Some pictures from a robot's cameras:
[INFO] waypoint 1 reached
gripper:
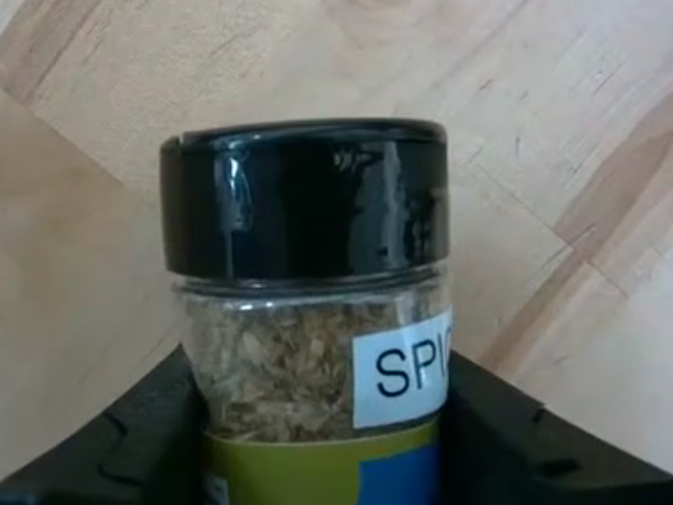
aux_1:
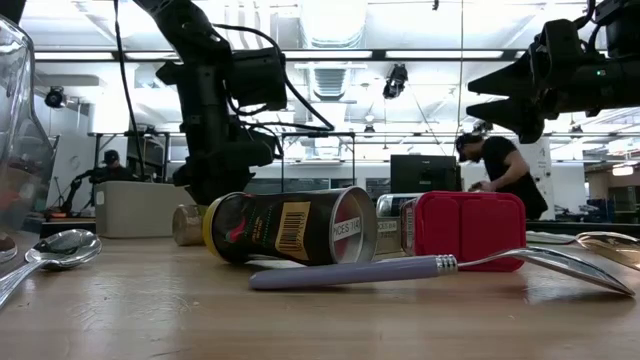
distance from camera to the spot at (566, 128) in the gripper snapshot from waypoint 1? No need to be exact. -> The spot at (566, 128) in the gripper snapshot from waypoint 1 sits about 0.12 metres away.
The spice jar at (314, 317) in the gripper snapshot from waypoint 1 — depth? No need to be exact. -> The spice jar at (314, 317) in the gripper snapshot from waypoint 1 sits about 0.07 metres away.
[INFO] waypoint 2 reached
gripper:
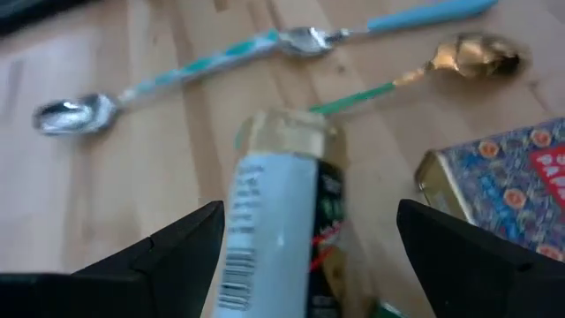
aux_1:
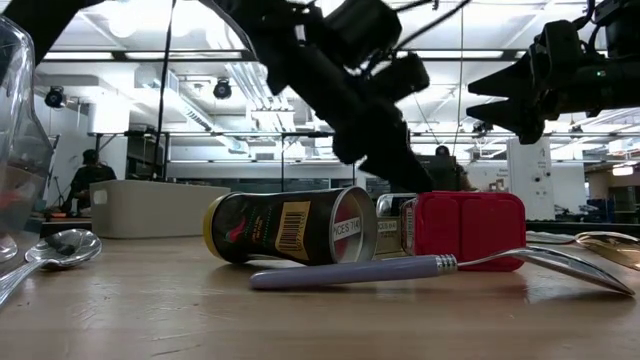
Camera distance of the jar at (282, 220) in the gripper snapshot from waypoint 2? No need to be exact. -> Its depth is about 0.12 metres.
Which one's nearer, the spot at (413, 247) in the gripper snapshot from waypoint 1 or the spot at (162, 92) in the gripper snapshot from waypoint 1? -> The spot at (413, 247) in the gripper snapshot from waypoint 1 is in front.
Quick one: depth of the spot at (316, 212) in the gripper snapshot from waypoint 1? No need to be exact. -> About 0.07 metres.
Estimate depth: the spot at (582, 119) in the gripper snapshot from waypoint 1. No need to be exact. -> 0.13 metres.
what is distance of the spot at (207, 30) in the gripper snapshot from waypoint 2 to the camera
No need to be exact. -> I'd say 0.27 metres.
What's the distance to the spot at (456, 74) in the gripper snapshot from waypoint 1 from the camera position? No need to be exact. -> The camera is 0.12 metres from the spot at (456, 74) in the gripper snapshot from waypoint 1.
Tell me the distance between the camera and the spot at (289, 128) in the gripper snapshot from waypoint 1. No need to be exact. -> The depth is 0.07 metres.
